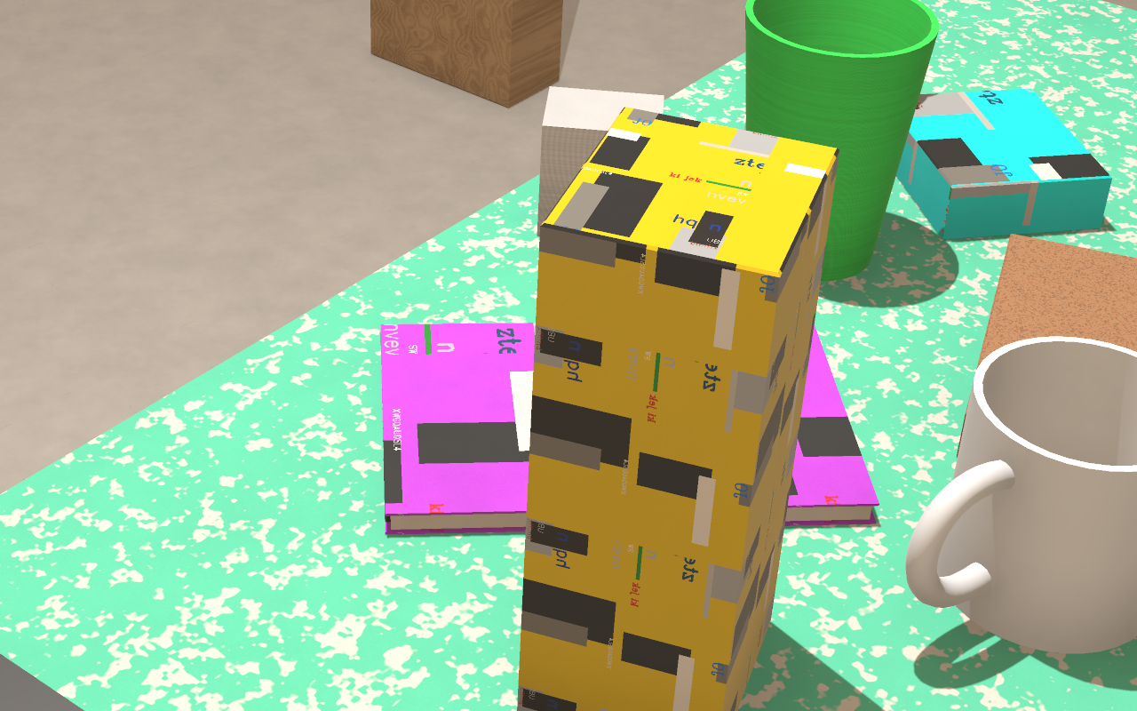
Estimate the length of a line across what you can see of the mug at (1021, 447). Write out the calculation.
True size ≈ 10.2 cm
Edges: (1021, 340), (1021, 644)
Size in the image = 644 − 340 = 304 px
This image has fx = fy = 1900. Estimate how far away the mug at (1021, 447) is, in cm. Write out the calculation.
Depth = focal length × true size ÷ size in the image = 1900 × 10.2 ÷ 304 = 63.8 cm
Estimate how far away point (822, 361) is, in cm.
74.8
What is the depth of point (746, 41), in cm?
77.9
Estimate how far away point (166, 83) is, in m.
2.878
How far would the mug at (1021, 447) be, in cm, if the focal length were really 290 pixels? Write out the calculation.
Depth = focal length × true size ÷ size in the image = 290 × 10.2 ÷ 304 = 9.7 cm
